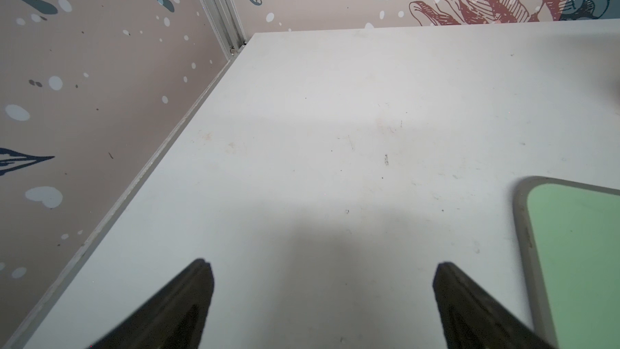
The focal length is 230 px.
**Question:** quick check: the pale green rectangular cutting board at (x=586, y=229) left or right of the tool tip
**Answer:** I'd say right.

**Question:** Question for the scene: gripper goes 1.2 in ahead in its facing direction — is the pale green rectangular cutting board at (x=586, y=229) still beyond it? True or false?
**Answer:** True

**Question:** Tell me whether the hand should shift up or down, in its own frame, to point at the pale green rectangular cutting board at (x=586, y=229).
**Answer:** You'd move down.

